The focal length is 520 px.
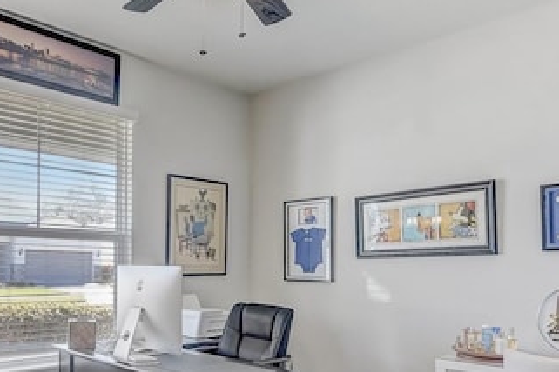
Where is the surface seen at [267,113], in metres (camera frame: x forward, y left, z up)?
(4.75, 0.13, 0.62)

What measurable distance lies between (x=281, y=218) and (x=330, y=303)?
0.86 metres

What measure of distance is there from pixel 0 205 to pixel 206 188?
1.72 m

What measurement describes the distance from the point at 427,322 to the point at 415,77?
169 cm

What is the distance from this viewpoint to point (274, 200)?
4.60m

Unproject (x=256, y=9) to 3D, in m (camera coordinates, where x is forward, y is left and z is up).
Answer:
(2.63, 0.13, 0.83)

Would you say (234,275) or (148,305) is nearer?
(148,305)

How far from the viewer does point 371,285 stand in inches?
154

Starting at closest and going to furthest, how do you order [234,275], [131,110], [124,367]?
[124,367] < [131,110] < [234,275]

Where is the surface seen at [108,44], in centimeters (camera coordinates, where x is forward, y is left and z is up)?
(366, 121, 99)

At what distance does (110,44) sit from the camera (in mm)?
3661

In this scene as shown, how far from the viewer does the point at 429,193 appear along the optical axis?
12.1 feet

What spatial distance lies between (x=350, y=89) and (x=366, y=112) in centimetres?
24

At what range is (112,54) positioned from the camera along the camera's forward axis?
373 centimetres

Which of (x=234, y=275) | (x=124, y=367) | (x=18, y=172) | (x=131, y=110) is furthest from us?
(x=234, y=275)

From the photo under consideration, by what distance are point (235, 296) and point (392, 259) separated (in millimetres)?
1432

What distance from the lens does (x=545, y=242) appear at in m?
3.21

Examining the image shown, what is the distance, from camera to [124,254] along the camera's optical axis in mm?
3671

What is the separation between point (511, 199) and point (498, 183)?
12 centimetres

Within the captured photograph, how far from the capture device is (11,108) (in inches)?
124

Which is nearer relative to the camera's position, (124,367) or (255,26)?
(124,367)

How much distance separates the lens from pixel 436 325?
3.56m

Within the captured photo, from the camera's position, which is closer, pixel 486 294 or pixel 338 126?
pixel 486 294
